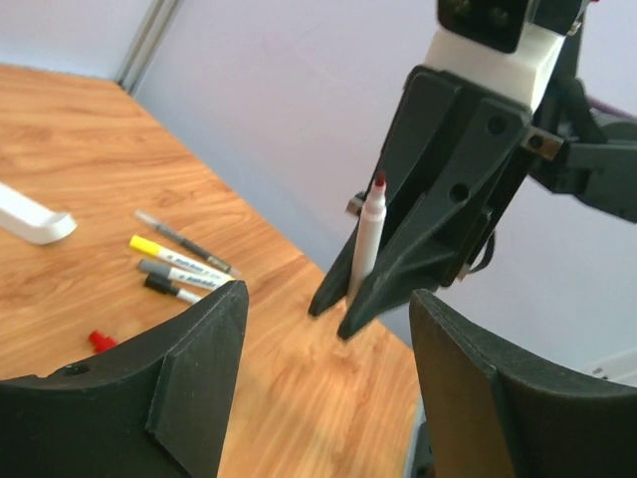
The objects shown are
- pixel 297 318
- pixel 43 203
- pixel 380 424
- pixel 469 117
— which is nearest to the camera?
pixel 469 117

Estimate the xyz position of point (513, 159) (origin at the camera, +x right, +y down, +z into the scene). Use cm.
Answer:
(9.6, -3.9, 20.8)

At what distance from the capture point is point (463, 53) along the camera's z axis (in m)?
0.195

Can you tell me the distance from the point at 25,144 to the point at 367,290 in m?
0.470

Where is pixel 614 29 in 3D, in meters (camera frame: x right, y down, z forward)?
(0.393, -0.278, 0.556)

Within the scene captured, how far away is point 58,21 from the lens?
0.624 meters

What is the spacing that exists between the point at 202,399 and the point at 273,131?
2.256 ft

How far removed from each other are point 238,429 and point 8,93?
0.491 m

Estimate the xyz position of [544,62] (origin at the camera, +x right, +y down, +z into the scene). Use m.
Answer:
(0.101, -0.079, 0.188)

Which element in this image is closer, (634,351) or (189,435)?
(189,435)

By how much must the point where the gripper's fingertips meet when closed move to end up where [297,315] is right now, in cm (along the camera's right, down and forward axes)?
(-3.0, 7.8, 40.5)

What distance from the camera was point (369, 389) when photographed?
528mm

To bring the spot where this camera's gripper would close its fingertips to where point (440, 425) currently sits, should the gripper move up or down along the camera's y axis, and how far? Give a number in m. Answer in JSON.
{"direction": "down", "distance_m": 0.026}

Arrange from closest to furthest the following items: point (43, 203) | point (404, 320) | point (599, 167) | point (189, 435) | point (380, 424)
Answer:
point (189, 435), point (599, 167), point (43, 203), point (380, 424), point (404, 320)

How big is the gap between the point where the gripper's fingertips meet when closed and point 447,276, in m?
0.101

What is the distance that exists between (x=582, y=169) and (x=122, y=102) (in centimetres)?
68.8

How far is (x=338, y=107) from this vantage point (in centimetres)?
70.5

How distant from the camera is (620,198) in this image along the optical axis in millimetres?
259

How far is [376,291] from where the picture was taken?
0.183 meters

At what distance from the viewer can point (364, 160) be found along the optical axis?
2.334 ft

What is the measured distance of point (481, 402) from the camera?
77 millimetres

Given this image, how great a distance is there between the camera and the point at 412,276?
21.3 centimetres

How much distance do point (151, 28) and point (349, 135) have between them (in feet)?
1.305

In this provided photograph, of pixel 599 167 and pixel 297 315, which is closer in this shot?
pixel 599 167

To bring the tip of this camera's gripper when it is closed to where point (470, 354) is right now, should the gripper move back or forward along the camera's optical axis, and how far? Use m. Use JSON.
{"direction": "back", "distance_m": 0.063}

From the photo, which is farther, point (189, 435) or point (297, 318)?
point (297, 318)

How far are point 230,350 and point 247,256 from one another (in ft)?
1.535
